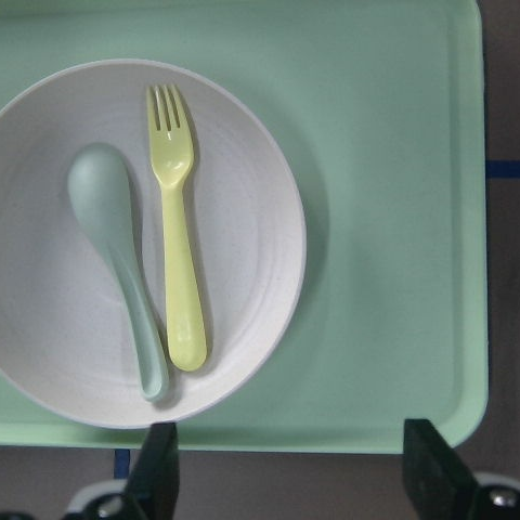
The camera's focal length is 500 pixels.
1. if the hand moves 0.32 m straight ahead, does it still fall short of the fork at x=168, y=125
no
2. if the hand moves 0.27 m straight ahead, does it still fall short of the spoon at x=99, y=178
no
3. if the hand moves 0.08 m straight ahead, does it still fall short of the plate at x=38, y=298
yes
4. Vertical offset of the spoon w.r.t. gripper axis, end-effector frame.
0.09 m up
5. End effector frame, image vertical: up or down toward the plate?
up
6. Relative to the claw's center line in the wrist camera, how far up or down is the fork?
0.12 m up
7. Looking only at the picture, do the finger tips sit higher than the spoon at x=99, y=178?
no
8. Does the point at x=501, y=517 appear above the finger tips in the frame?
no
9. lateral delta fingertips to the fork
0.06 m to the left
